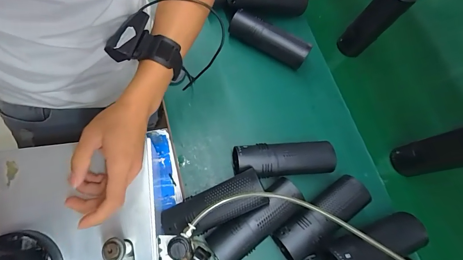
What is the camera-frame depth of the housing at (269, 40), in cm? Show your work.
Edge pixels: (230, 19), (305, 58)
Real span across the view ~ 17.1 cm
Span in pixels = sqrt((305 - 230)**2 + (58 - 19)**2) = 85 px
Focal length ~ 280 px
Depth = focal length * real span / span in pixels = 280 * 17.1 / 85 = 56.3 cm
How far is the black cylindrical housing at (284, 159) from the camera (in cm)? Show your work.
Edge pixels: (232, 162), (336, 157)
Real span across the view ~ 17.9 cm
Span in pixels = sqrt((336 - 232)**2 + (162 - 157)**2) = 104 px
Depth = focal length * real span / span in pixels = 280 * 17.9 / 104 = 48.2 cm
